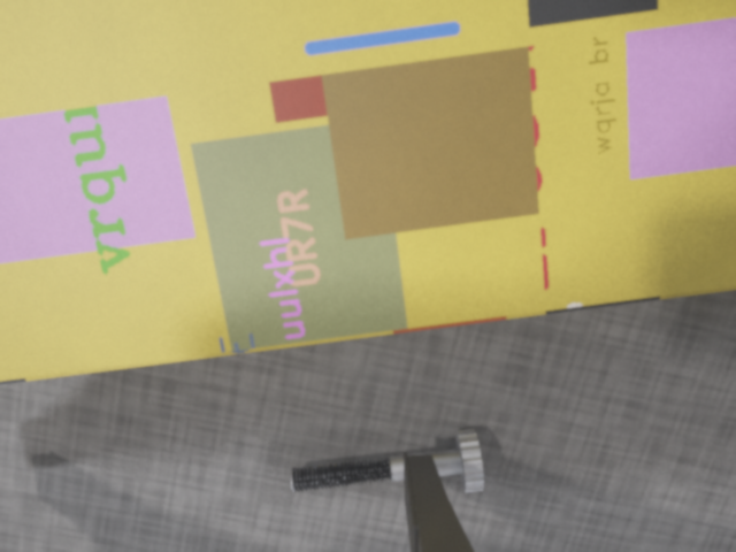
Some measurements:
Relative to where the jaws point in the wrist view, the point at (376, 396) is one centimetre up.
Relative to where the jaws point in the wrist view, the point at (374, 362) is two centimetres up.
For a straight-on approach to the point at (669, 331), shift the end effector nine centimetres right and two centimetres up.
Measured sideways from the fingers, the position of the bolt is three centimetres right.
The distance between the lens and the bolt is thirteen centimetres.
